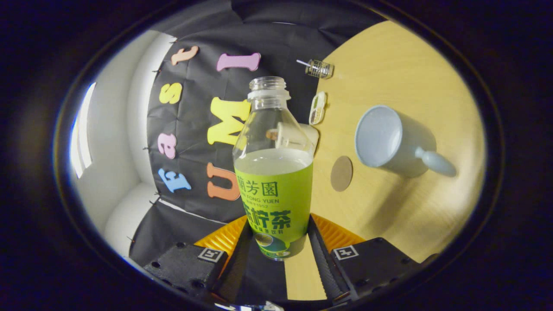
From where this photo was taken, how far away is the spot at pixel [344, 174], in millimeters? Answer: 330
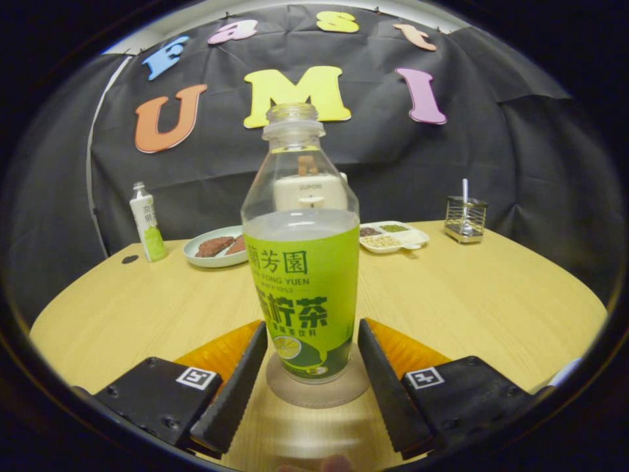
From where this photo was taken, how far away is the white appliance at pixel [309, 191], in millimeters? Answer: 92
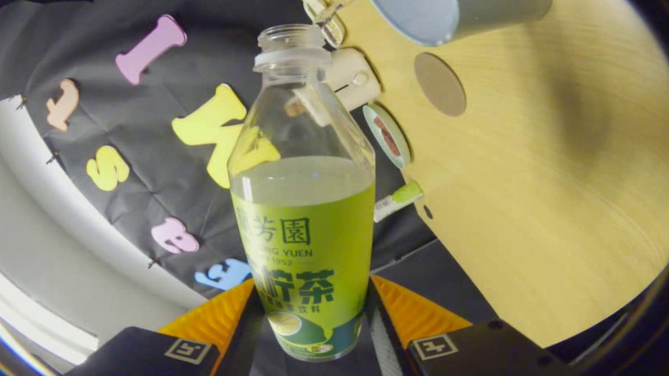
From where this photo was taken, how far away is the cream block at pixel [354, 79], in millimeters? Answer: 448
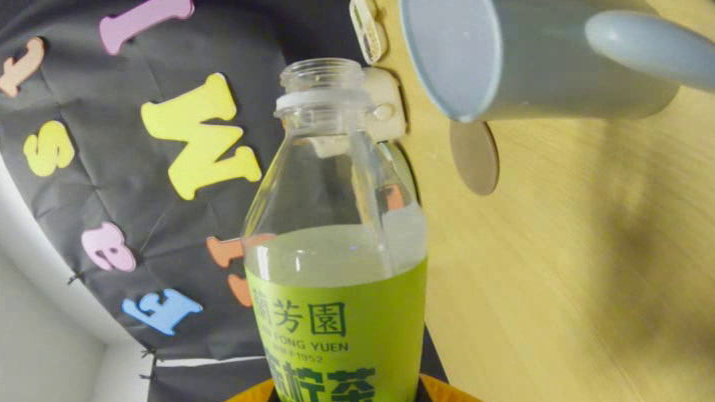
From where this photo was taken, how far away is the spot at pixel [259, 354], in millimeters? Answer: 1160
